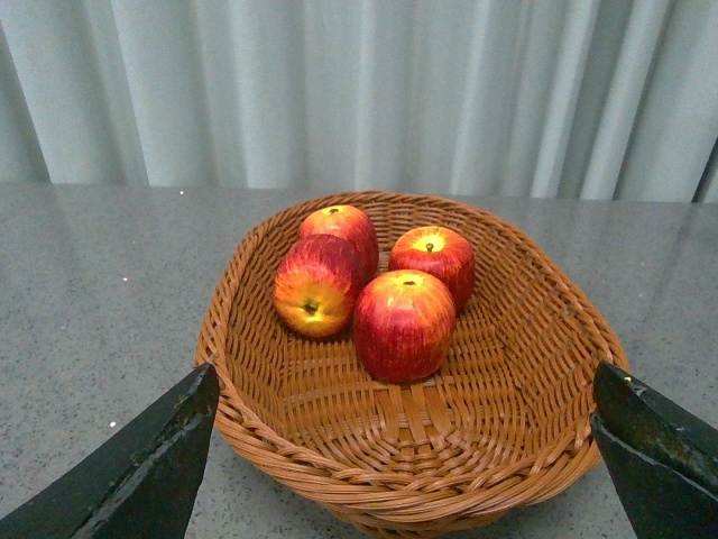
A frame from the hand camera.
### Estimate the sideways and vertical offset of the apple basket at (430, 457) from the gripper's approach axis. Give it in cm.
Right 3.1 centimeters and down 14.1 centimeters

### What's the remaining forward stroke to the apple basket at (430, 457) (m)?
0.086 meters

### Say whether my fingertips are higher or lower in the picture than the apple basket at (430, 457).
Higher

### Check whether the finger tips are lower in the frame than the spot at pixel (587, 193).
Yes

